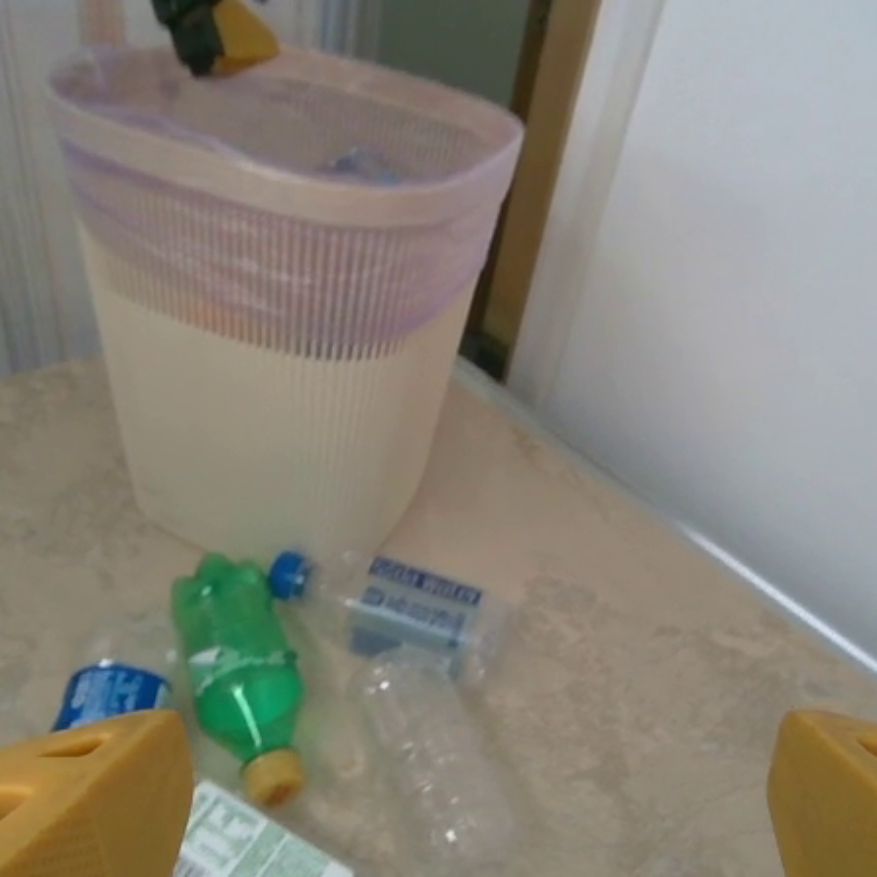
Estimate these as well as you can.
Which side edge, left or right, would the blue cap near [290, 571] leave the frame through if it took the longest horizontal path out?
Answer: Right.
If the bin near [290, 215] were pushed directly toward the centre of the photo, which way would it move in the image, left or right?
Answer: Right.
